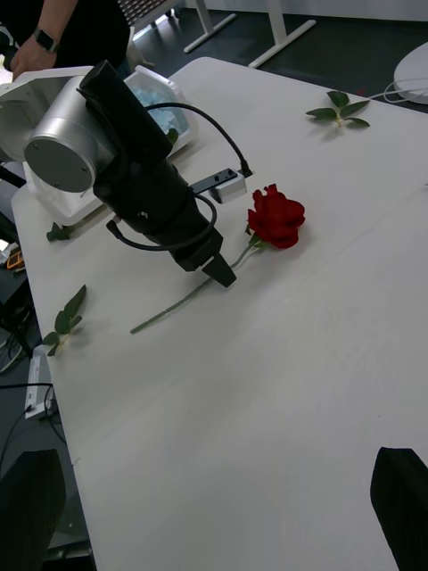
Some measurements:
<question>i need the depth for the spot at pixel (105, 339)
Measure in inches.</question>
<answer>21.6 in</answer>
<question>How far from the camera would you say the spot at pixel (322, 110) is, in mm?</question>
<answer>638 mm</answer>
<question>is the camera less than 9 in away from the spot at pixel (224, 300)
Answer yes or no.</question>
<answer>no</answer>
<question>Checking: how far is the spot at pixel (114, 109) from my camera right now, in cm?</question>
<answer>32.5 cm</answer>
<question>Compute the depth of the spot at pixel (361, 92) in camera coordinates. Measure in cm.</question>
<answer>187.6 cm</answer>
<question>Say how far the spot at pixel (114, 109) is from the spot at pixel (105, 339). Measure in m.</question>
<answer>0.341 m</answer>
